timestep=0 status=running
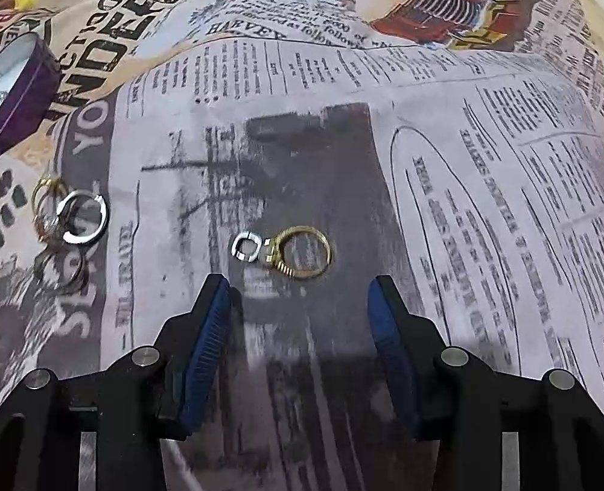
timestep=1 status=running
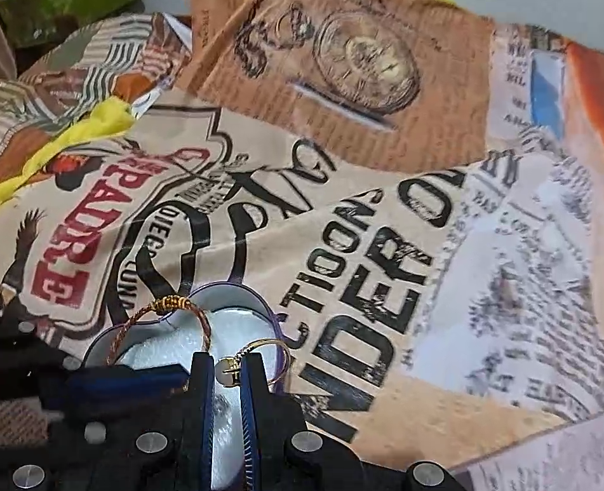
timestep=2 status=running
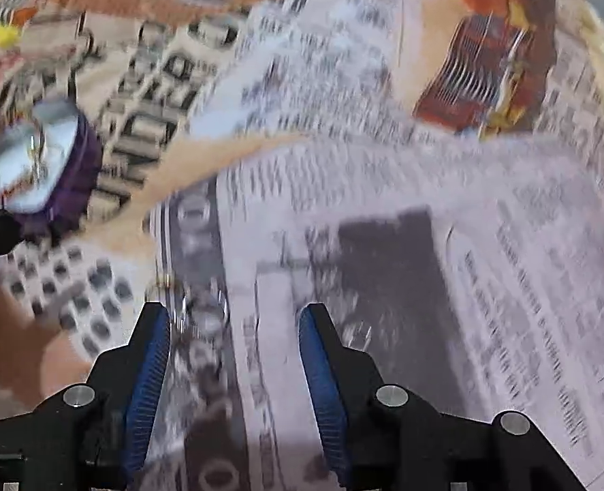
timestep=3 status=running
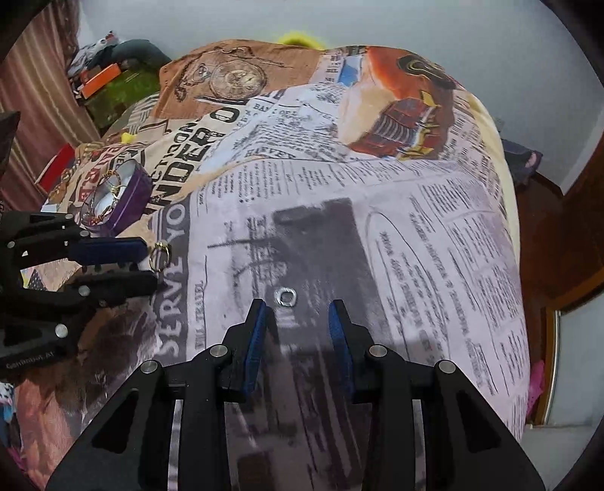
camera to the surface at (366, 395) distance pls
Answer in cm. 6.4
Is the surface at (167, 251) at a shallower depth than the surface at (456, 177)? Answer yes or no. yes
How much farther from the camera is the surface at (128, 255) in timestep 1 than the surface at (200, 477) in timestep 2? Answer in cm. 8.8
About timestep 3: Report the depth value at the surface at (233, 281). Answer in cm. 13.2
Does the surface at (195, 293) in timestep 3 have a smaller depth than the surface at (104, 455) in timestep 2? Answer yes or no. no
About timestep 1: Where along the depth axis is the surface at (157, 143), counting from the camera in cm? 38.8
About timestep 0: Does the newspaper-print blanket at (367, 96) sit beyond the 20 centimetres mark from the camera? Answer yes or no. no
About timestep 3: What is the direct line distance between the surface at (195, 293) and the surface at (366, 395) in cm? 10.6
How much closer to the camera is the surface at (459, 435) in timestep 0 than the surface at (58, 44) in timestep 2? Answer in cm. 35.8
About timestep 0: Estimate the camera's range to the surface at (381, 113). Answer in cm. 15.6
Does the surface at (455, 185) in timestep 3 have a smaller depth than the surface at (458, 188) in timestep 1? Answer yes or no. yes
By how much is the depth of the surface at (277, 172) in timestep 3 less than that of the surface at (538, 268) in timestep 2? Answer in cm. 4.4
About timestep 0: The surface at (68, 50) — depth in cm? 21.7
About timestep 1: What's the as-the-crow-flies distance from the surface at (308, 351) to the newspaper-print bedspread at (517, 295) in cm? 12.9
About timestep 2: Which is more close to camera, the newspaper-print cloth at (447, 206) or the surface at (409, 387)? surface at (409, 387)
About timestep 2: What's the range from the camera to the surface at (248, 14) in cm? 32.0
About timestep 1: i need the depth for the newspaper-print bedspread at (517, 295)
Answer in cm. 20.6
